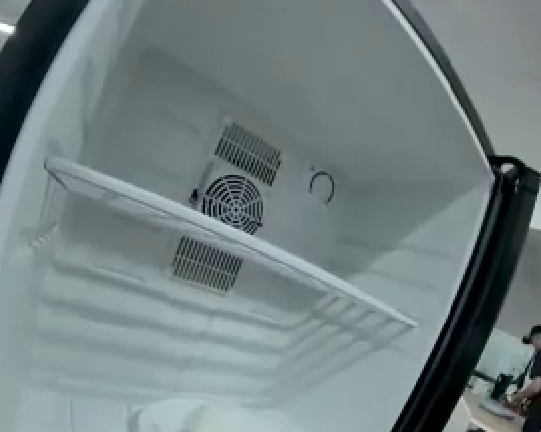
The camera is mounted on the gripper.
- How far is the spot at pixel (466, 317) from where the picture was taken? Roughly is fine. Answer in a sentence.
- The depth of the spot at pixel (466, 317) is 0.29 m.
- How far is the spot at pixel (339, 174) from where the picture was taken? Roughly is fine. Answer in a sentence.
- The depth of the spot at pixel (339, 174) is 0.47 m.
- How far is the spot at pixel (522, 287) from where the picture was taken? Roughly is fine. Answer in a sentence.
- The depth of the spot at pixel (522, 287) is 3.05 m.
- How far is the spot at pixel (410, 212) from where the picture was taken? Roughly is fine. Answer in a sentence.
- The depth of the spot at pixel (410, 212) is 0.39 m.
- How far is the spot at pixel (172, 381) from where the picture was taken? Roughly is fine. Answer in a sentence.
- The depth of the spot at pixel (172, 381) is 0.34 m.
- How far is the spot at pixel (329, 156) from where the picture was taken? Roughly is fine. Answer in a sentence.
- The depth of the spot at pixel (329, 156) is 0.44 m.
